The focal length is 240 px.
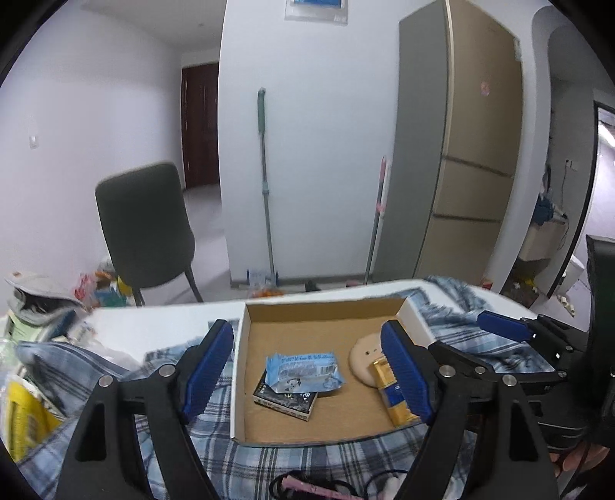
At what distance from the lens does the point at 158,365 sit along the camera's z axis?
210mm

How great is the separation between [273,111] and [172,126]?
284.9cm

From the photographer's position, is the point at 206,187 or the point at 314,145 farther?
the point at 206,187

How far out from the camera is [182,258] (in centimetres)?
97.9

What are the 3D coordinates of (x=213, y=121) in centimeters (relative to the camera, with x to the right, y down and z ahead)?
(-147.8, -217.5, 304.7)

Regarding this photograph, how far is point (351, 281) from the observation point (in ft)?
5.347

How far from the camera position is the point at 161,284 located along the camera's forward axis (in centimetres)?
93.2

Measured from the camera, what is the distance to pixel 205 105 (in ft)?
9.479

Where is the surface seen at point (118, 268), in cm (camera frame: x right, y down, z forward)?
(-84.4, 3.9, 80.7)

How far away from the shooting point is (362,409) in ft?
0.743

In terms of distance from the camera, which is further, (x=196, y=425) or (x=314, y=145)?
(x=314, y=145)

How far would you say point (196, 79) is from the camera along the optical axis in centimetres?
260.8

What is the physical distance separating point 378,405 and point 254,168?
1.198 metres

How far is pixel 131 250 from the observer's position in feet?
2.518

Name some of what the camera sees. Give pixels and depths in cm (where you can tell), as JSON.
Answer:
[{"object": "open cardboard box", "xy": [238, 369], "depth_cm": 23.0}, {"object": "light-blue soft packet", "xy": [303, 371], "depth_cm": 22.0}, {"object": "dark chair", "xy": [146, 230], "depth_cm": 76.9}, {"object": "yellow bag", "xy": [23, 423]}, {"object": "gold-and-blue packet", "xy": [391, 396], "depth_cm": 21.4}, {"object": "plaid shirt", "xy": [115, 369]}]

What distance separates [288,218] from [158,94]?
2783 mm

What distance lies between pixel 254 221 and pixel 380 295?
3.466ft

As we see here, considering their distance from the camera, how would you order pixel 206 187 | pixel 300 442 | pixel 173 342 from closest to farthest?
pixel 300 442, pixel 173 342, pixel 206 187
